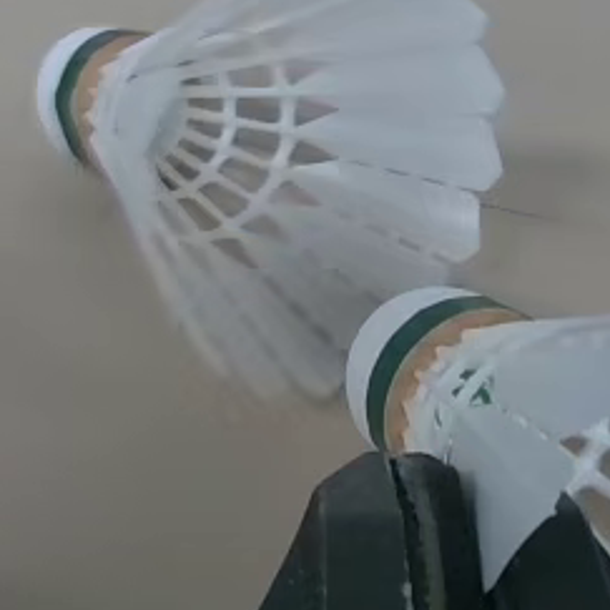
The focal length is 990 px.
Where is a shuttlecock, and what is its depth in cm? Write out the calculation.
Pixel: (292, 144)
Edge pixels: (143, 253), (483, 17)
Apparent span = sqrt((483 - 143)**2 + (253 - 17)**2) = 414 px
True span ~ 7.7 cm
Distance = focal length * true span / apparent span = 990 * 7.7 / 414 = 18.4 cm
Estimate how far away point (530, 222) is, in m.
0.20
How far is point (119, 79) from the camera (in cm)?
17.9
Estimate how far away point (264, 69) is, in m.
0.18
